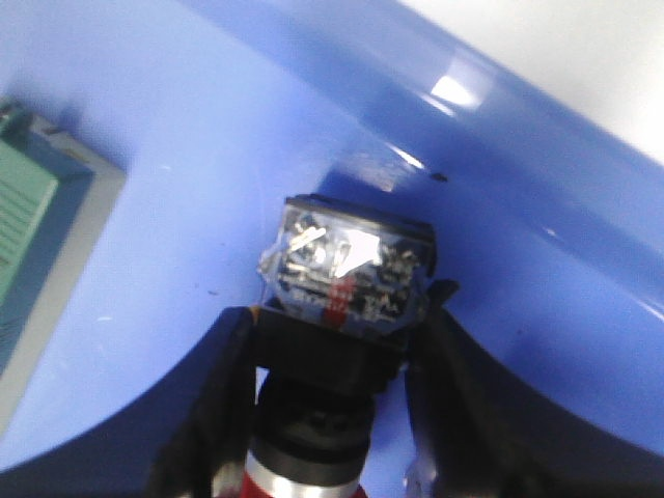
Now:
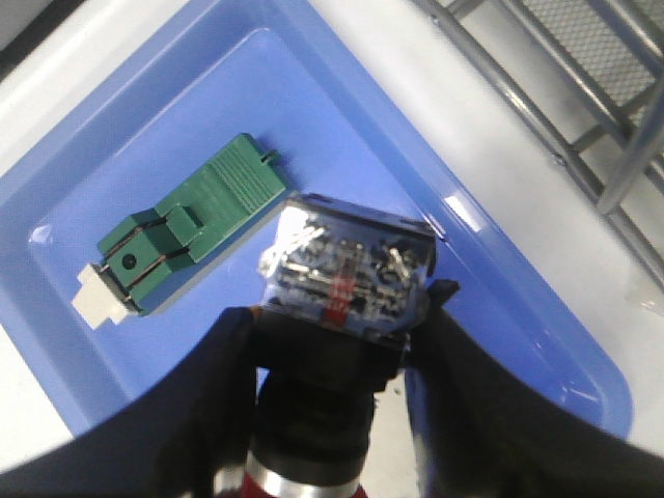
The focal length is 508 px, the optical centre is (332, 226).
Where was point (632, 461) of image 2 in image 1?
on the gripper
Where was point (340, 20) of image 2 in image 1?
out of view
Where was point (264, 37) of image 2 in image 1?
out of view
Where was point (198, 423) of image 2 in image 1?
on the gripper
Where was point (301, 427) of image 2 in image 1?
moved
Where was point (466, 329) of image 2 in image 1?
[537, 336]
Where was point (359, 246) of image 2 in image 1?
moved
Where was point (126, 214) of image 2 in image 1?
out of view
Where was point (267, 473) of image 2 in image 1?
moved
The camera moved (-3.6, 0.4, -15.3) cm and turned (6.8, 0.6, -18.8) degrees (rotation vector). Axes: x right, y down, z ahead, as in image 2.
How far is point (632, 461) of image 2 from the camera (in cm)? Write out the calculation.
Same point in image 1: it moves with the camera, so can't triangulate
Depth ≈ 6.1 cm
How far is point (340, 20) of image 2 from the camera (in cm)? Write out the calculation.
Same point in image 1: out of view, so can't triangulate
Depth ≈ 31.1 cm
